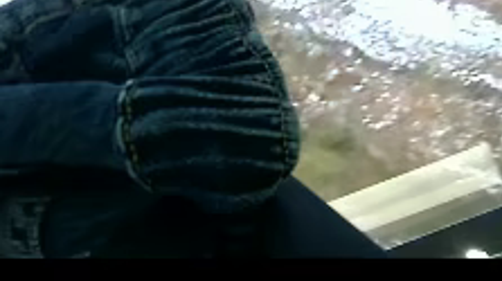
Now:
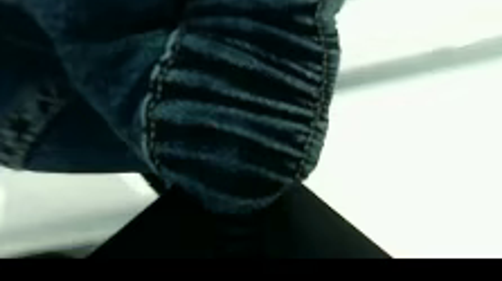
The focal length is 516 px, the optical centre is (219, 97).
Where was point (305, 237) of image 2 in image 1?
on the gripper
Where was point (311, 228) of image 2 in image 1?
on the gripper
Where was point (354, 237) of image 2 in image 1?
on the gripper
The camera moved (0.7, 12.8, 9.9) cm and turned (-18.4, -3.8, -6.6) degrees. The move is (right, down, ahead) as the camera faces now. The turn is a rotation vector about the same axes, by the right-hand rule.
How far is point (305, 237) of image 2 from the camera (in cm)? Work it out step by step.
In image 1: it moves with the camera, so can't triangulate
Depth ≈ 10.8 cm
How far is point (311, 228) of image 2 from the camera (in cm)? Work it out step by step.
In image 1: it moves with the camera, so can't triangulate
Depth ≈ 11.2 cm
